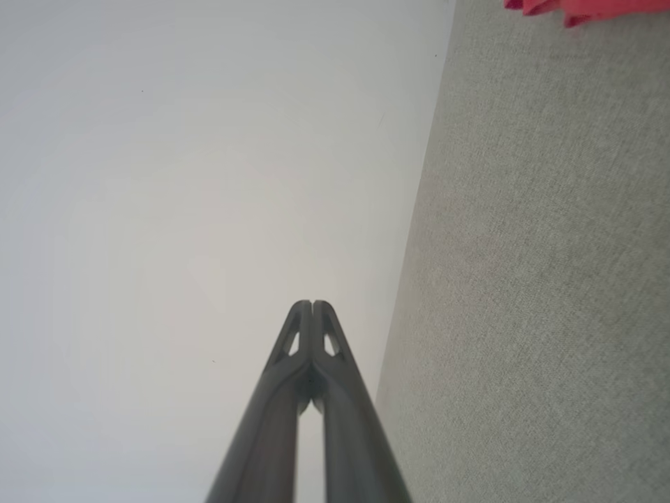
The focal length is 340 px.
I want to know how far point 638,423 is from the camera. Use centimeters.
I'd say 13.0 cm.
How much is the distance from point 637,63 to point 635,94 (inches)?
0.4 in
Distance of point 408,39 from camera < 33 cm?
No
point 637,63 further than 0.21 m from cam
No
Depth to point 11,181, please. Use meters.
The camera is 0.470 m from point 11,181.
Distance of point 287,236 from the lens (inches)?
22.9 in.
